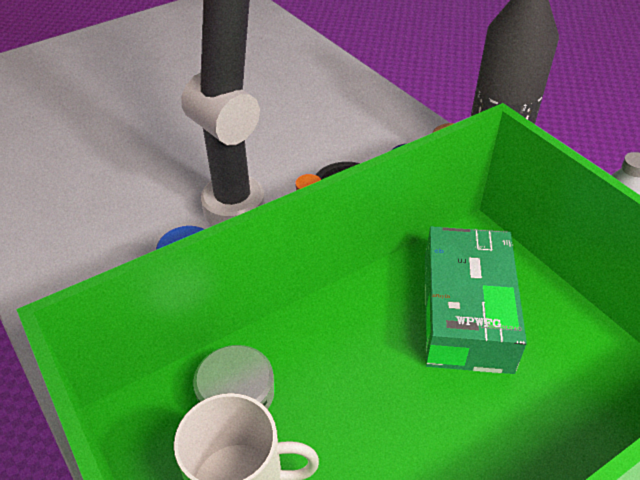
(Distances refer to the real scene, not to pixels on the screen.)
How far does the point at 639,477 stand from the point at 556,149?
364mm

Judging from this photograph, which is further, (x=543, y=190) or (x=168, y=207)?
(x=168, y=207)

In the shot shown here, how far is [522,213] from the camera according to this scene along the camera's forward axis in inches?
33.01

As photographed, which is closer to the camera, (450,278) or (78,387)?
(78,387)

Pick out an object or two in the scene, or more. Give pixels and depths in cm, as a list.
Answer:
- mug (235, 443): 66.0 cm

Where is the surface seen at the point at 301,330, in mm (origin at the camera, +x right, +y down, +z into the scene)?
(-22, 108, 768)

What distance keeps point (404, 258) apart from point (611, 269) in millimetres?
249

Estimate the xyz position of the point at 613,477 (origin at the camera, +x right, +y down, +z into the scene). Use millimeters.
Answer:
(214, 173, 469)

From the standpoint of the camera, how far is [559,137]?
2.088 metres

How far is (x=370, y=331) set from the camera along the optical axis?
76.7cm

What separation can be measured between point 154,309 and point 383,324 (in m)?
0.272

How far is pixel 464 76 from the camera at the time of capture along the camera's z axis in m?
2.348

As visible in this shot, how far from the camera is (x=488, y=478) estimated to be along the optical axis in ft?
2.101

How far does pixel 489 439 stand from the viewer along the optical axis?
669mm

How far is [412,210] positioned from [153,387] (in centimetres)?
37.9

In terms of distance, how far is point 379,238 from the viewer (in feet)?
2.681

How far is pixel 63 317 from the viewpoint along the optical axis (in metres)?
0.603

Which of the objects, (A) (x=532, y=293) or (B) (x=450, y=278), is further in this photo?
(A) (x=532, y=293)
